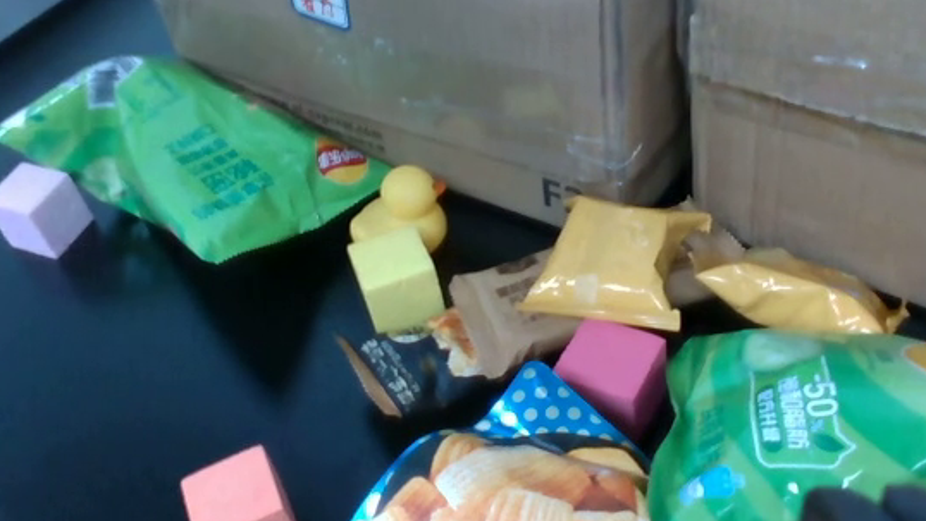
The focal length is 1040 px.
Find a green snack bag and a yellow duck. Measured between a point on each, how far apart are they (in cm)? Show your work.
Green snack bag: at (167, 145), depth: about 54.0 cm
Yellow duck: at (408, 193), depth: about 53.8 cm
Gap across the image: about 12.6 cm
Depth gap = 54.0 - 53.8 = 0.2 cm
Straight-line distance = sqrt(gap across the image^2 + depth gap^2) = sqrt(12.6^2 + 0.2^2) = 12.6 cm
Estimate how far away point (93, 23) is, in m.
0.765
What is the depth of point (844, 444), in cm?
35.0
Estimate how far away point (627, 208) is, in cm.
48.5
